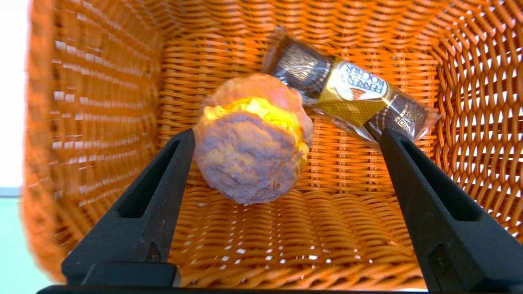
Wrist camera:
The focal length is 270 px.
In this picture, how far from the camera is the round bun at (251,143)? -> Maybe 5.9 in.
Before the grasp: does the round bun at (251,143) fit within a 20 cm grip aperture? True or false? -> true
